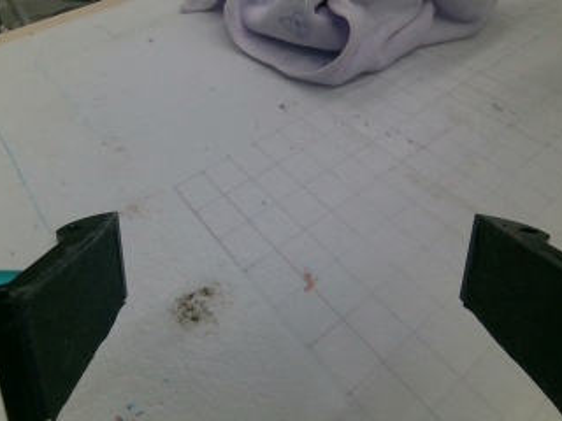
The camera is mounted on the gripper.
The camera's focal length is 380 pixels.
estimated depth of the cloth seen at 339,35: 28.3cm
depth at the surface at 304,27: 28.9cm
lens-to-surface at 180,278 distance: 18.6cm
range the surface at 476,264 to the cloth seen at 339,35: 23.3cm
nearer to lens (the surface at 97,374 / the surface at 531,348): the surface at 531,348
